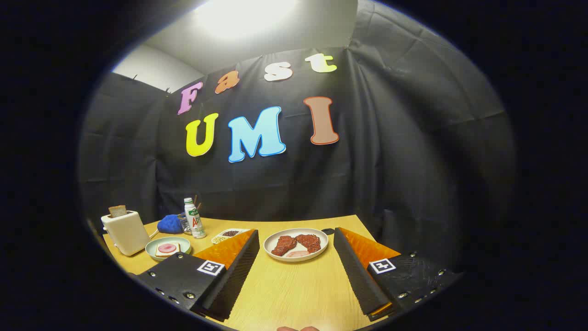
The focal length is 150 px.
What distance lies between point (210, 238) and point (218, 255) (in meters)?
0.567

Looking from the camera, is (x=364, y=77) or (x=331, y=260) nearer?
(x=331, y=260)

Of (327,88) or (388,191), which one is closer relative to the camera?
(388,191)

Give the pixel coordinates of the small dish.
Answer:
[228, 235]

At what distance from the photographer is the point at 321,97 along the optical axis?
0.756 metres

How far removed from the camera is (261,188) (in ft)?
2.556

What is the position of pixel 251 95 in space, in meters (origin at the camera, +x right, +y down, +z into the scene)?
(-0.307, -0.555, 0.815)

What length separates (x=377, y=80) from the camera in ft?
2.032

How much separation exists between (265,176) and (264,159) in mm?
103

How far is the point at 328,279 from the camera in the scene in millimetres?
251

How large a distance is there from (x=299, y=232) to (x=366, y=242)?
1.516 feet

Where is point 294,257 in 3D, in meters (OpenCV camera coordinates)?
(-0.012, 0.275, 0.358)

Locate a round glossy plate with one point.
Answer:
(296, 244)

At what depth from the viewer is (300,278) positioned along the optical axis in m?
0.266

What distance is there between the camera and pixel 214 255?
0.080m

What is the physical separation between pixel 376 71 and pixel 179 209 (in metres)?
1.751

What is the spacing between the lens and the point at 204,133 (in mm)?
854

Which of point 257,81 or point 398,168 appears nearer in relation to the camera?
point 398,168

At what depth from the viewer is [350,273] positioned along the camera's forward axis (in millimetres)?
80
